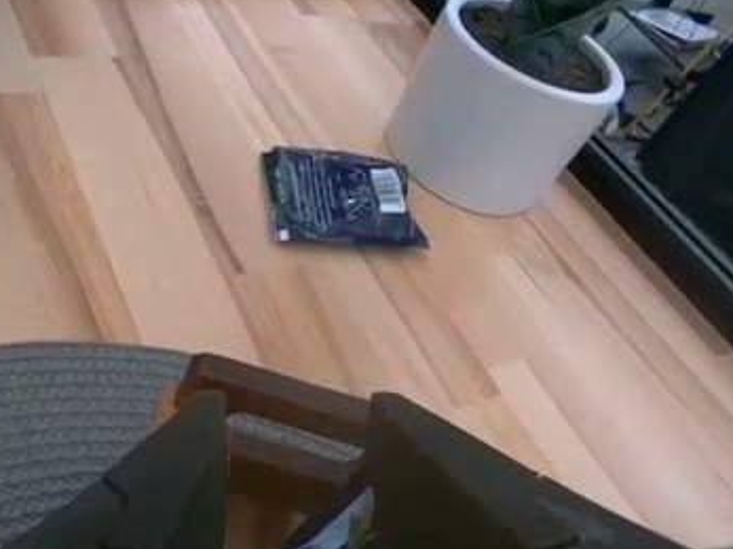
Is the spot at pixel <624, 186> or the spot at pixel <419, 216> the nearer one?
The spot at pixel <419, 216>.

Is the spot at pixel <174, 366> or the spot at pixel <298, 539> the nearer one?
The spot at pixel <298, 539>.

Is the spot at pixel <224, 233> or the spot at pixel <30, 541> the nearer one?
The spot at pixel <30, 541>.

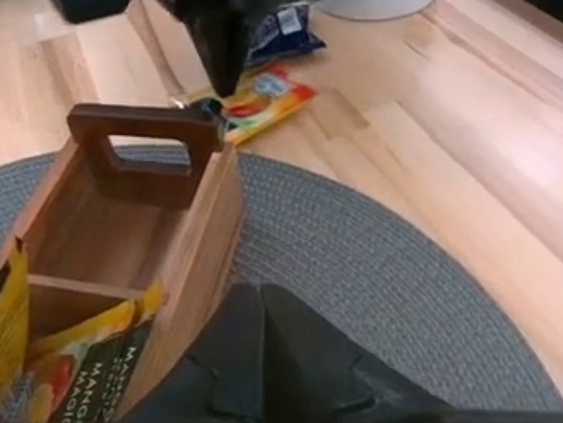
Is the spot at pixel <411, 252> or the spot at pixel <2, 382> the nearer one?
The spot at pixel <2, 382>.

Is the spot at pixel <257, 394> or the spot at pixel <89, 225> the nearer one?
The spot at pixel <257, 394>.

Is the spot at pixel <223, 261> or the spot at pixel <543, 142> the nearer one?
The spot at pixel <223, 261>.

